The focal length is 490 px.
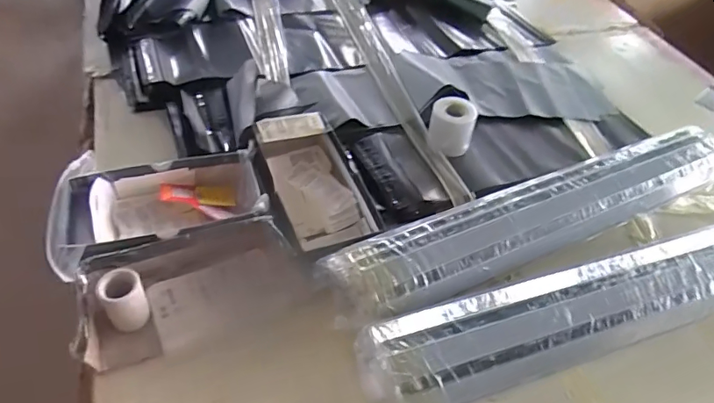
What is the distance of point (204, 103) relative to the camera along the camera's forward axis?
763 millimetres

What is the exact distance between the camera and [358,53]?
889 mm

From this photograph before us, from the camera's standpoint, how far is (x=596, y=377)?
1.822 feet

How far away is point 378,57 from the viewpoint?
0.905 m

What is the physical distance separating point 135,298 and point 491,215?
1.321 ft

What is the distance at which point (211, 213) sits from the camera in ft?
1.964

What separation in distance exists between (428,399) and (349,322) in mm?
114

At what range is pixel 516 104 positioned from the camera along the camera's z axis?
32.28 inches

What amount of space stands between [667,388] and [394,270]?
0.346 meters

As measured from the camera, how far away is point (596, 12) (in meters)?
1.327

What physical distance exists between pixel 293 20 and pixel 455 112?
1.372 feet

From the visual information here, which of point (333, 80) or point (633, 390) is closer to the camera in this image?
point (633, 390)

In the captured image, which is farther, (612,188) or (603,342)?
(612,188)

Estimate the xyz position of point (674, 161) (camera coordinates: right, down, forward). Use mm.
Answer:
(443, -56, 686)

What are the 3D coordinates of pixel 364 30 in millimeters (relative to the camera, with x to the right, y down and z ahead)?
(15, -349, 998)

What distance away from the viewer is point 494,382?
0.469m

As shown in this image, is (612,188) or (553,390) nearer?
(553,390)

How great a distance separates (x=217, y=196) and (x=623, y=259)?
1.644 feet

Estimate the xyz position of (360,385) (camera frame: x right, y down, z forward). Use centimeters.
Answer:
(0.3, 18.4, 49.2)

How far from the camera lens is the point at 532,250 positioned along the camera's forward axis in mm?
590

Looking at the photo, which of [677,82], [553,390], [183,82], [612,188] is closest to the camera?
[553,390]

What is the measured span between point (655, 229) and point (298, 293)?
532 mm

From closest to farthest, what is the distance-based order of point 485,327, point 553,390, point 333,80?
1. point 485,327
2. point 553,390
3. point 333,80
